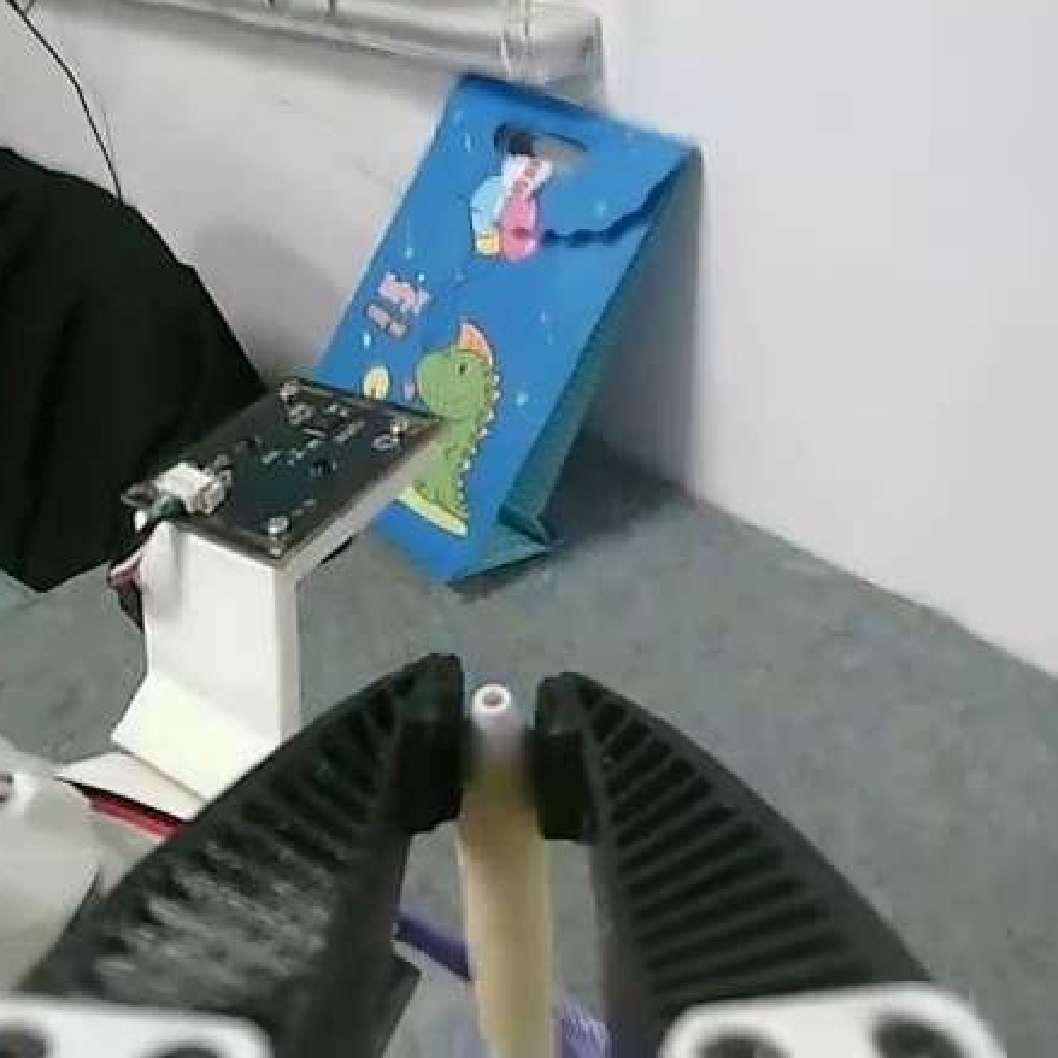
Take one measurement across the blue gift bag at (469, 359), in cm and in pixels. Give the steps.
Physical size ≈ 27.7 cm
Edges: (399, 543), (570, 100)
Apparent size = √((570 - 399)² + (543 - 100)²) = 475 px
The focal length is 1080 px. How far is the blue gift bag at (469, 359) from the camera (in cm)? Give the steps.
Depth = focal length × physical size / apparent size = 1080 × 27.7 / 475 = 63.0 cm
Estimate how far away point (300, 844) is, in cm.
9.4
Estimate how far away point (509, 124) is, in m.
0.662
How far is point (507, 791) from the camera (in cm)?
12.7
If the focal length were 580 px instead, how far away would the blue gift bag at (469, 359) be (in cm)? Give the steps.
Depth = focal length × physical size / apparent size = 580 × 27.7 / 475 = 33.8 cm
